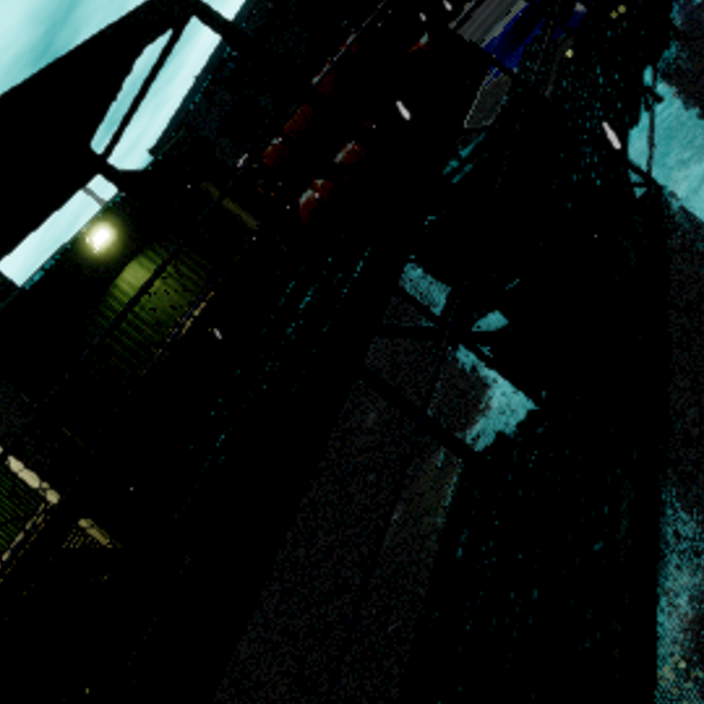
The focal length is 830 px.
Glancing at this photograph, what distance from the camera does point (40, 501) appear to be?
39.1ft

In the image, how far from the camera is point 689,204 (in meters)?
7.95

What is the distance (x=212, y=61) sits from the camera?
5224 cm

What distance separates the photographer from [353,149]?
21.0ft

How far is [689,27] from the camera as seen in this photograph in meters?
11.3

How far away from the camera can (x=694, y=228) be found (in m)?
7.58

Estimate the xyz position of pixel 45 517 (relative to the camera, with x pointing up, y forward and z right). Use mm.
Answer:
(-2308, 11415, -4334)

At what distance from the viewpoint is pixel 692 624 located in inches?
190

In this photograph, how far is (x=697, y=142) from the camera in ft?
28.6

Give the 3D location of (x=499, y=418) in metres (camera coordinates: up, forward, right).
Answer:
(-0.54, 8.21, 1.22)

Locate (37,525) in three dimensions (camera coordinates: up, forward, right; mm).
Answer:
(-2488, 11733, -4570)

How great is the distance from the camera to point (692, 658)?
4.69 meters

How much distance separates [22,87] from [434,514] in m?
5.32
